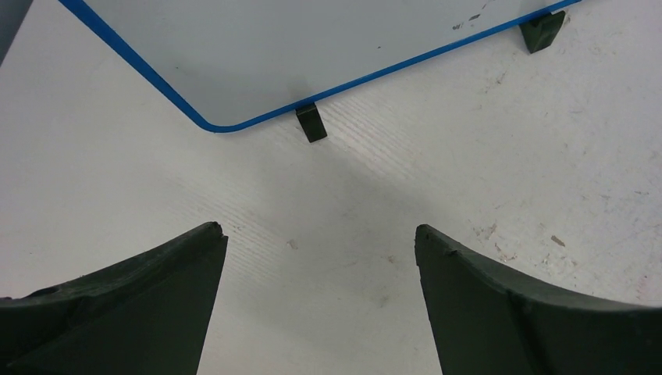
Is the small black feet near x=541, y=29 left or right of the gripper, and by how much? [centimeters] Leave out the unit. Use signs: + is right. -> 13.5
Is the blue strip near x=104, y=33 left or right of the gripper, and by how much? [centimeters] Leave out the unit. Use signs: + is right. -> -7.9
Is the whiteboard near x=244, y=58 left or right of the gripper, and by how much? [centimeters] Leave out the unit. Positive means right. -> -3.6
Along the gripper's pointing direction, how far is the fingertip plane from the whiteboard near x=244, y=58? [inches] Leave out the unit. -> 2.7
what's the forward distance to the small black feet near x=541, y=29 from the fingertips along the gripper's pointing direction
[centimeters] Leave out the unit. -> 12.8
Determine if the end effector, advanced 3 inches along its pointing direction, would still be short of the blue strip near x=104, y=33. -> no
